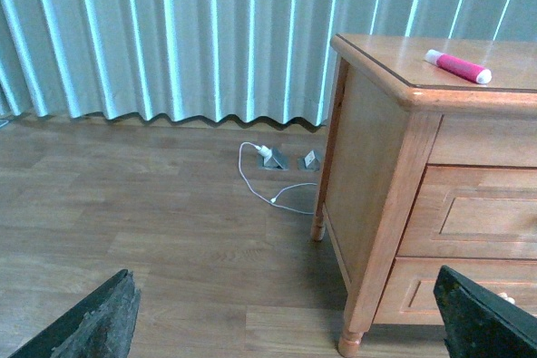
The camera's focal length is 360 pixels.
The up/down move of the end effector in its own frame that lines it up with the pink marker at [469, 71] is 0.2cm up.
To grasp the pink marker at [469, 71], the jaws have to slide right.
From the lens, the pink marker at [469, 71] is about 42.0cm away.
